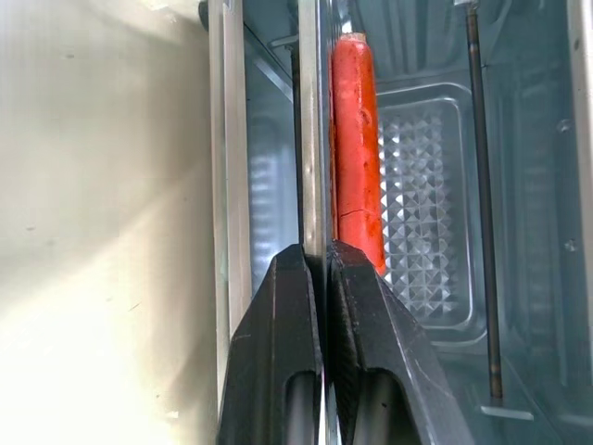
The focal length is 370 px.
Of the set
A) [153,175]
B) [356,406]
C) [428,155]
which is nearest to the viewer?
[356,406]

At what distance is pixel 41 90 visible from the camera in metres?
0.135

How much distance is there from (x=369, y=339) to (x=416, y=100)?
0.232m

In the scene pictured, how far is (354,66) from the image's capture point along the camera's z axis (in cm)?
11.8

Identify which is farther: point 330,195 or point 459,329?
point 459,329

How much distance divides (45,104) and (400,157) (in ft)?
0.701

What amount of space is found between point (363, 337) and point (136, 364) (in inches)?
5.42

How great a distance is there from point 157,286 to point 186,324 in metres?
0.029

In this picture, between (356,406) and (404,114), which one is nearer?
(356,406)

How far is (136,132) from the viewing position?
0.178 m

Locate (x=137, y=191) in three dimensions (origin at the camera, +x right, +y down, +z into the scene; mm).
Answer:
(-74, -15, 175)

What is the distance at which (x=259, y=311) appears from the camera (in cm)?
6.7

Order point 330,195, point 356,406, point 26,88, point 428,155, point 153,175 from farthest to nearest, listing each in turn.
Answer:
1. point 428,155
2. point 153,175
3. point 26,88
4. point 330,195
5. point 356,406

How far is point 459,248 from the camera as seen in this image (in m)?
0.251

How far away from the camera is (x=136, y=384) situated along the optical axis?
0.527ft

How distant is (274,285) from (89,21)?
0.160 m

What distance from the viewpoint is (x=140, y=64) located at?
0.607ft

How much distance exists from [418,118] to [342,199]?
0.175 meters

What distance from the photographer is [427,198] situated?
0.259m

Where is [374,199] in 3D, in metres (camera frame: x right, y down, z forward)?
(0.025, -0.007, 0.112)

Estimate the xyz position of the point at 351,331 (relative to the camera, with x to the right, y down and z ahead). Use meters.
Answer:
(0.010, 0.019, 0.063)

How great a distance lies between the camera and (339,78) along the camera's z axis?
0.118 m

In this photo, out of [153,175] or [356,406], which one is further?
[153,175]
